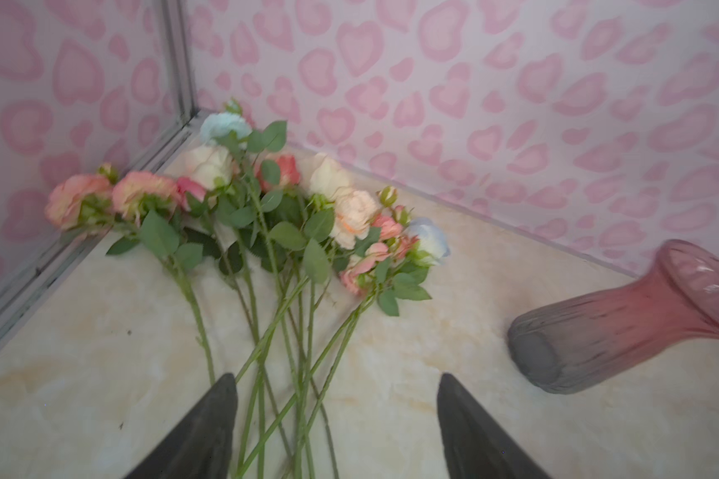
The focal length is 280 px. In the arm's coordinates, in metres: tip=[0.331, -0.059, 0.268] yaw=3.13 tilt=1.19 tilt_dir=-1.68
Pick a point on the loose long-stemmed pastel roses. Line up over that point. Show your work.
Loose long-stemmed pastel roses: pixel (283, 235)
Spot straight below the gripper: (266, 457)
Error right in the picture ≈ -0.018 m (measured parallel to the ground, though from here the point appears right of the landing spot)
Error up in the picture ≈ 0.186 m
Picture right, in the arm's axes = (cos(yaw), sin(yaw)) = (cos(3.13), sin(3.13)) = (-1.000, 0.012)
Picture up, in the arm's axes = (-sin(yaw), cos(yaw)) = (-0.012, -1.000)
Move = error right × picture right + error up × picture up = -0.018 × (-1.000, 0.012) + 0.186 × (-0.012, -1.000) = (0.016, -0.186) m
Goal = tip + move = (0.331, -0.059) + (0.016, -0.186) = (0.347, -0.245) m
Length of the move = √(0.016² + (-0.186)²) = 0.187 m
Lined up before the move (within 0.02 m)? 0.187 ≥ 0.02, so no
